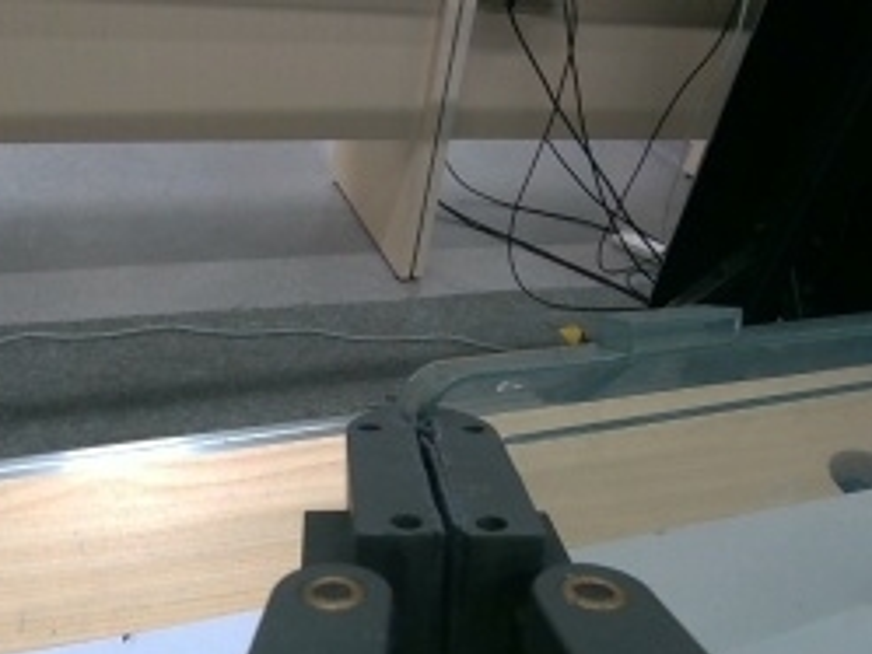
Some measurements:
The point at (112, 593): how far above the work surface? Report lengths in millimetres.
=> about 0 mm
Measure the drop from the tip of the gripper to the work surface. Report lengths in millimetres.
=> about 155 mm
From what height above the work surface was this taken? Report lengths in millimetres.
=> about 232 mm
